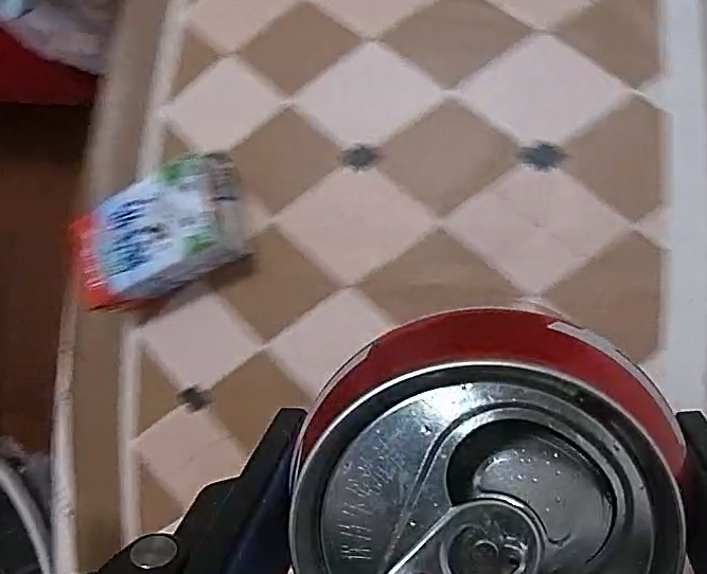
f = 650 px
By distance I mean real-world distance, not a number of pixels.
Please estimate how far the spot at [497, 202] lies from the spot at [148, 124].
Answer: 206 mm
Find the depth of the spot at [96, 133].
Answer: 369 mm
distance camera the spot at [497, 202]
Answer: 278 mm
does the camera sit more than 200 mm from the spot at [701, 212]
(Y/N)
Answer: Y
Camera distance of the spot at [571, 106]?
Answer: 269 mm
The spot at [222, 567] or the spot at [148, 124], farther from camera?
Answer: the spot at [148, 124]
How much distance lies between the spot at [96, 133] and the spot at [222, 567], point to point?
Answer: 344 mm
